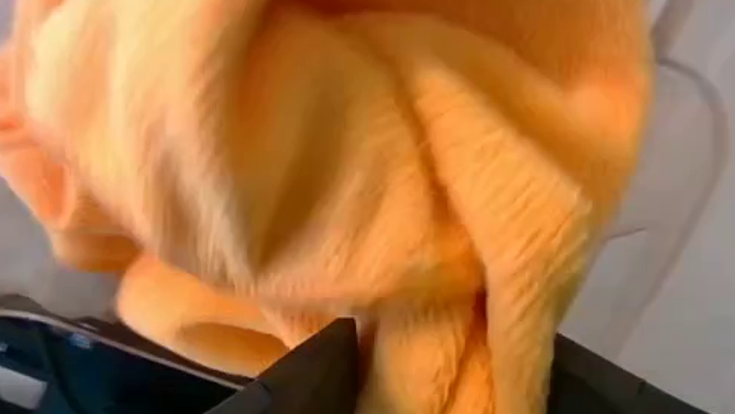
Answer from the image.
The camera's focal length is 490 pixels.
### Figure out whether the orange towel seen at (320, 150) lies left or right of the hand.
left

